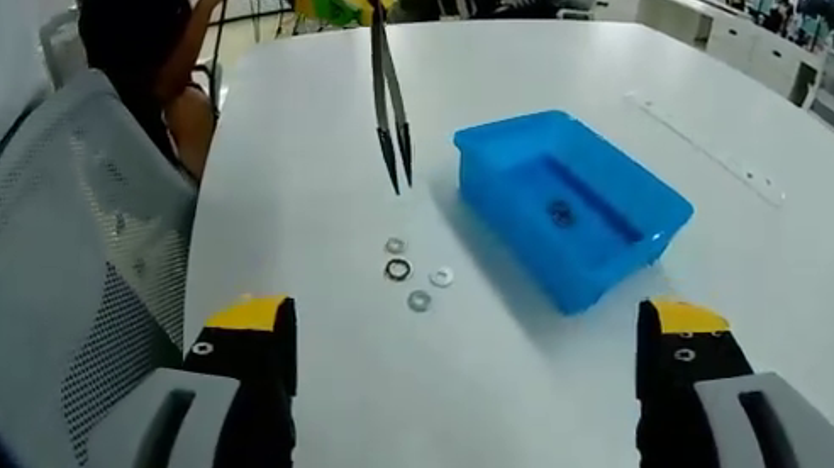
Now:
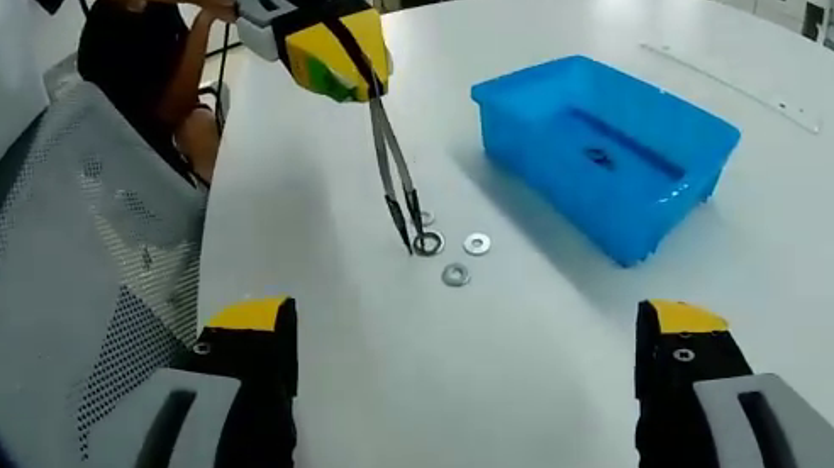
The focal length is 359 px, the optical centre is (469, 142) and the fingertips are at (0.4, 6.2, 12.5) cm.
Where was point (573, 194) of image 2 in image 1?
[532, 243]
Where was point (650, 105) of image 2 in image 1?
[616, 171]
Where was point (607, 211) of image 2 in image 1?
[561, 263]
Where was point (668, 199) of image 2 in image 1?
[618, 259]
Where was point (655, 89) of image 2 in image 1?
[624, 156]
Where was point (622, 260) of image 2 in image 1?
[567, 308]
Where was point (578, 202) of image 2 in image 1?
[536, 252]
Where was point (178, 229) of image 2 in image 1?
[166, 216]
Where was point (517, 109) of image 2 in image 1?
[493, 158]
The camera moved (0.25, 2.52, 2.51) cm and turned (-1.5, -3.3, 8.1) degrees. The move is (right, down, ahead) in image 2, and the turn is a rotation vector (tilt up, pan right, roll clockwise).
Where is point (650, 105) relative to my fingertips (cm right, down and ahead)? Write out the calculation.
In image 1: (616, 171)
Lens distortion: too large to triangulate
Depth ≈ 25.5 cm
Right of the camera ≈ 14.1 cm
Down from the camera ≈ -2.9 cm
Offset = (right, down, depth) - fingertips = (14.1, -2.9, 25.5) - (0.4, 6.2, 12.5) = (13.7, -9.1, 13.0) cm
If I closed now, would that point be between the fingertips? no
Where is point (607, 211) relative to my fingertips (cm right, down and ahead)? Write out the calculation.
In image 1: (561, 263)
Lens distortion: too large to triangulate
Depth ≈ 18.0 cm
Right of the camera ≈ 7.4 cm
Down from the camera ≈ 3.7 cm
Offset = (right, down, depth) - fingertips = (7.4, 3.7, 18.0) - (0.4, 6.2, 12.5) = (7.0, -2.5, 5.5) cm
If I closed now, would that point be between the fingertips? no
